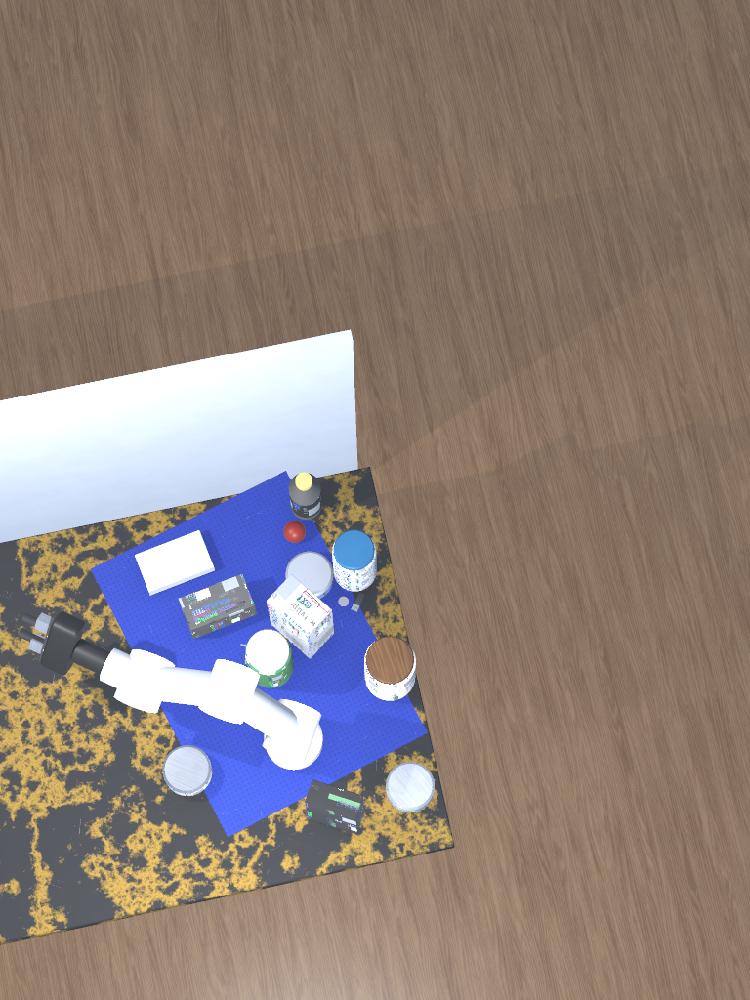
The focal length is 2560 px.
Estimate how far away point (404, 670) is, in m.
4.401
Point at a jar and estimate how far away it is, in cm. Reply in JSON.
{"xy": [390, 668], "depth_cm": 440.3}
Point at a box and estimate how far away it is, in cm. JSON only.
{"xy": [175, 562], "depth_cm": 457.5}
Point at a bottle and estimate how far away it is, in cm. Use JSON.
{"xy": [305, 496], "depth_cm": 450.8}
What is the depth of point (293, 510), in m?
4.605
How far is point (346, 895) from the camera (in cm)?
516.0
